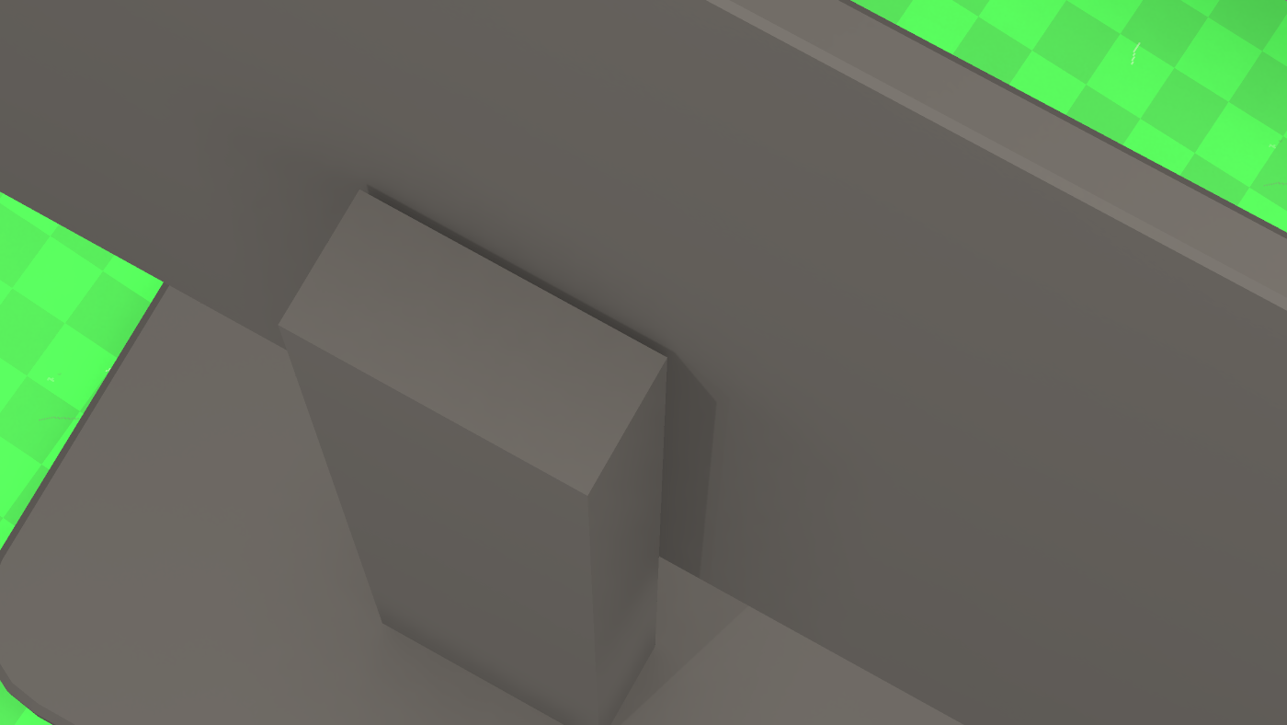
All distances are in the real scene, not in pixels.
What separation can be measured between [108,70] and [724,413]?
4.51 inches

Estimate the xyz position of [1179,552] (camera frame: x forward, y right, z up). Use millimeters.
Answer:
(563, 76, -27)

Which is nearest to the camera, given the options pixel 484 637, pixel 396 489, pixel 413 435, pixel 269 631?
pixel 413 435

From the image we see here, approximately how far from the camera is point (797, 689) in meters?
0.874

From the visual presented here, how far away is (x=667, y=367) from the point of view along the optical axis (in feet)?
2.058

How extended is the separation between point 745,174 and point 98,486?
1.332 ft

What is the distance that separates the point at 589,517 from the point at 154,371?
0.930 feet

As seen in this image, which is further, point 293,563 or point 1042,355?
point 293,563

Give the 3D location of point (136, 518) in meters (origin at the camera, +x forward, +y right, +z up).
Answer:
(0.883, -0.113, -0.035)

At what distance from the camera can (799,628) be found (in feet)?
2.539

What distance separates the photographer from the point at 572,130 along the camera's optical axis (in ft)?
1.735

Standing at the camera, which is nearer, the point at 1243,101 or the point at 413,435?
the point at 413,435

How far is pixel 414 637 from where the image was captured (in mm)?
871

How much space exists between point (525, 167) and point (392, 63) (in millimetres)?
26

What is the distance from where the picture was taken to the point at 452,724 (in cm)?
87.2

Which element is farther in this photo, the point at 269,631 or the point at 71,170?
the point at 269,631

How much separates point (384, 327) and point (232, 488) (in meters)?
0.276

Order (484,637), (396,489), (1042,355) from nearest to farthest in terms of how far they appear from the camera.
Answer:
(1042,355)
(396,489)
(484,637)

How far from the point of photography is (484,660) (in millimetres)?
844

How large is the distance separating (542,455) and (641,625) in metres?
0.209

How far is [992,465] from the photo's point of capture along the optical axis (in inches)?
22.61

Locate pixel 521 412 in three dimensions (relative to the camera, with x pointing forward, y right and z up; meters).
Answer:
(0.612, -0.019, -0.008)

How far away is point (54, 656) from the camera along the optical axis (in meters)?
0.875
